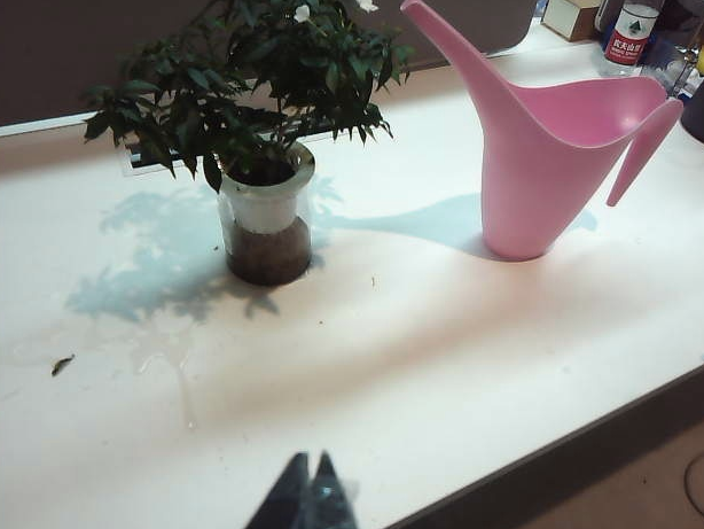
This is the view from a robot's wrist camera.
**Question:** How far from the camera would you say the spot at (553,47) is? A rough figure will do.
**Answer:** 45 inches

**Question:** Find a small leaf scrap. Give the pixel, then the depth in inches.
**Answer:** (61,363), 21 inches

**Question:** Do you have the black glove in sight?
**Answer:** No

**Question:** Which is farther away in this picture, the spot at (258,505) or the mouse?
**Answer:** Not in frame

